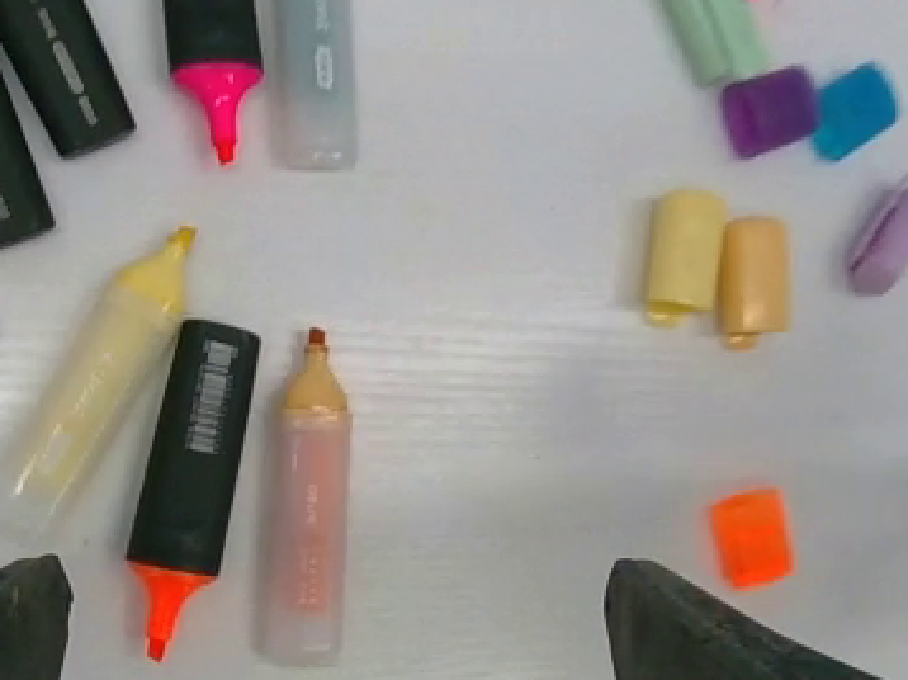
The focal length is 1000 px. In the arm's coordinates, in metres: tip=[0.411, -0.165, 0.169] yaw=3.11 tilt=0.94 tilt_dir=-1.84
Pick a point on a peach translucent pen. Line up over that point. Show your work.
Peach translucent pen: at (303, 506)
Going straight down, the gripper lands at: (202, 530)
Error right in the image ≈ 0.030 m
Error up in the image ≈ 0.007 m
Image right, in the arm's axes = (cos(yaw), sin(yaw)) = (cos(3.11), sin(3.11)) = (-1.000, 0.032)
Image up, in the arm's axes = (-sin(yaw), cos(yaw)) = (-0.032, -1.000)
Move = error right × image right + error up × image up = 0.030 × (-1.000, 0.032) + 0.007 × (-0.032, -1.000) = (-0.030, -0.006) m
Goal = tip + move = (0.411, -0.165) + (-0.030, -0.006) = (0.381, -0.171) m
Distance to move = √((-0.030)² + (-0.006)²) = 0.031 m
Lined up before the move (within 0.02 m)? 0.031 ≥ 0.02, so no
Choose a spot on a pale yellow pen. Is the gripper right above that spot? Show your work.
Pale yellow pen: at (90, 376)
Going straight down, the gripper lands at: (202, 530)
Error right in the image ≈ -0.031 m
Error up in the image ≈ 0.044 m
Image right, in the arm's axes = (cos(yaw), sin(yaw)) = (cos(3.11), sin(3.11)) = (-1.000, 0.032)
Image up, in the arm's axes = (-sin(yaw), cos(yaw)) = (-0.032, -1.000)
Move = error right × image right + error up × image up = -0.031 × (-1.000, 0.032) + 0.044 × (-0.032, -1.000) = (0.030, -0.045) m
Goal = tip + move = (0.411, -0.165) + (0.030, -0.045) = (0.441, -0.210) m
Distance to move = √(0.030² + (-0.045)²) = 0.054 m
Lined up (within 0.02 m)? 0.054 ≥ 0.02, so no
